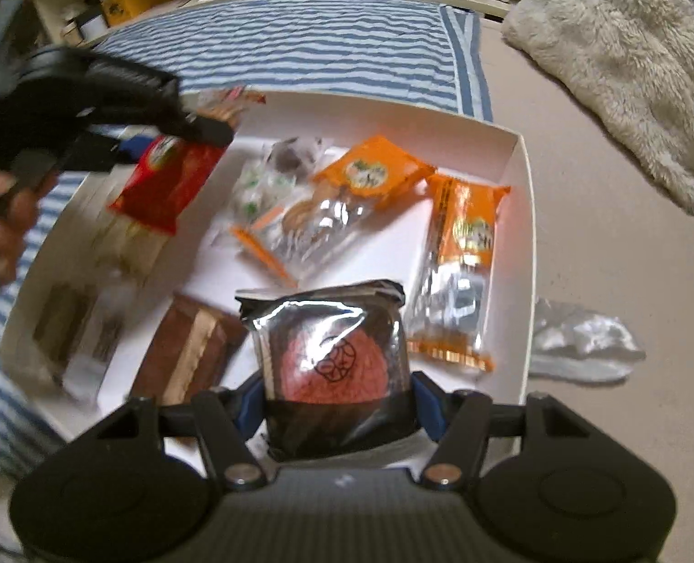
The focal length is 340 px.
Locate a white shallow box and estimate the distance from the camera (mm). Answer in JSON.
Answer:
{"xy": [523, 225], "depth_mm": 186}

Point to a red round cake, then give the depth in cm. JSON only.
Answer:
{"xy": [334, 353], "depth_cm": 12.2}

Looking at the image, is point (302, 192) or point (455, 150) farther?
point (455, 150)

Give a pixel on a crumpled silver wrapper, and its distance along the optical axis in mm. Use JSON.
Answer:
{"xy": [580, 349], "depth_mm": 191}

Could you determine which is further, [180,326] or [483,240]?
[483,240]

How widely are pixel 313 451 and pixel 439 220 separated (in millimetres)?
149

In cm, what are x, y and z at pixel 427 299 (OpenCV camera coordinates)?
(4.4, 1.0, 18.4)

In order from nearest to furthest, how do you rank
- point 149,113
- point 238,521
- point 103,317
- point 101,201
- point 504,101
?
point 238,521 → point 149,113 → point 103,317 → point 101,201 → point 504,101

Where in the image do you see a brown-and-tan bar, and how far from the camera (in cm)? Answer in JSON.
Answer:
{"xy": [188, 349], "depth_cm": 16.1}

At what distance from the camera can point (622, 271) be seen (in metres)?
0.221

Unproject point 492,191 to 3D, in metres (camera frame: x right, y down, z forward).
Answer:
(0.097, -0.061, 0.208)

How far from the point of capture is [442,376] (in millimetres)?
174

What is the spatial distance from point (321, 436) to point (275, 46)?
0.434 metres

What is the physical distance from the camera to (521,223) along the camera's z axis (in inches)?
7.38

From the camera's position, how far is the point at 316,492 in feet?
0.171

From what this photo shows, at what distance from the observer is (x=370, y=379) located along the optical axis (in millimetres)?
120

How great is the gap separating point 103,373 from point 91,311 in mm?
47

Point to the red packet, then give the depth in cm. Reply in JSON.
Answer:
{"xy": [170, 189], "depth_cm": 18.9}

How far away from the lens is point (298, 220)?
0.204m

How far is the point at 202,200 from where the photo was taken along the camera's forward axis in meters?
0.238

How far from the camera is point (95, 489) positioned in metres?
0.041

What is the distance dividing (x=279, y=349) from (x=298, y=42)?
403mm
